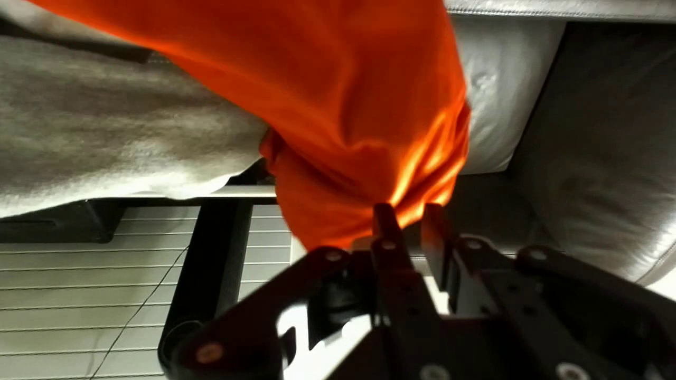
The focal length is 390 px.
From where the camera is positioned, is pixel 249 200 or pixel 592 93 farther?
pixel 249 200

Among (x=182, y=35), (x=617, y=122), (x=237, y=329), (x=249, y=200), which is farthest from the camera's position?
(x=249, y=200)

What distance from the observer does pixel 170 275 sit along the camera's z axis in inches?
52.48

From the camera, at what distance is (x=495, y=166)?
1.186 metres

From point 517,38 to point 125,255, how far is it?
1.381 metres

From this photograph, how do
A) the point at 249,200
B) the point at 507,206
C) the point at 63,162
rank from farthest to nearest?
the point at 249,200, the point at 507,206, the point at 63,162

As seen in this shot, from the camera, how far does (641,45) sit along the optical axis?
73.6 cm

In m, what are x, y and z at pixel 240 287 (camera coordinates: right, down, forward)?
(-0.305, 0.292, 1.173)

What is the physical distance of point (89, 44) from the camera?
219 millimetres

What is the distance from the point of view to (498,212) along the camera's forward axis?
1.121m

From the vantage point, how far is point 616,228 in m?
0.830

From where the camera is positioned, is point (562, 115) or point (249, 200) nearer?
point (562, 115)

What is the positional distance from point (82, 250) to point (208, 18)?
1485 mm

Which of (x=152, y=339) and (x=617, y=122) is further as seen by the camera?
(x=152, y=339)

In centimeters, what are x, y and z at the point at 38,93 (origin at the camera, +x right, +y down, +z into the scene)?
(-16.2, -5.3, 20.9)

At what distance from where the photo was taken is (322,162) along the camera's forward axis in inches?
7.59

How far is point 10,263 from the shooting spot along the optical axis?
1286 mm

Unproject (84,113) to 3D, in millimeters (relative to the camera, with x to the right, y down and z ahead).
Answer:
(-141, -43, 214)

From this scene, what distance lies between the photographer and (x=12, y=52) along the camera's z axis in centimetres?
20.6

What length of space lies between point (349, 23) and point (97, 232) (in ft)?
4.678

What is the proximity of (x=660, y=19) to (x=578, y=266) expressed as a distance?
0.760 meters

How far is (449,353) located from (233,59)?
5.76 inches

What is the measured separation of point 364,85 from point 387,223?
0.228ft
